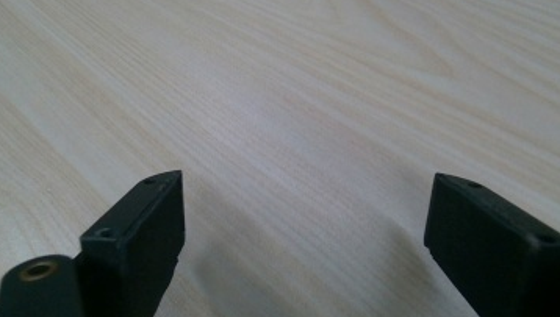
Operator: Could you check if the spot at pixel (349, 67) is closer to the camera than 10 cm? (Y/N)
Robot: N
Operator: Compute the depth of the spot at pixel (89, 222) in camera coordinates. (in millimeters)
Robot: 114
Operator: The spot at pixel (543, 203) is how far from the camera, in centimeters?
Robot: 11.8
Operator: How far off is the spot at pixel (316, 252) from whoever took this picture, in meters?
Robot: 0.109
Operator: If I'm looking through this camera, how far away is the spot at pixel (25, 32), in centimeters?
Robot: 16.0
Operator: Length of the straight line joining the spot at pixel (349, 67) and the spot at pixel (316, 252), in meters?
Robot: 0.081
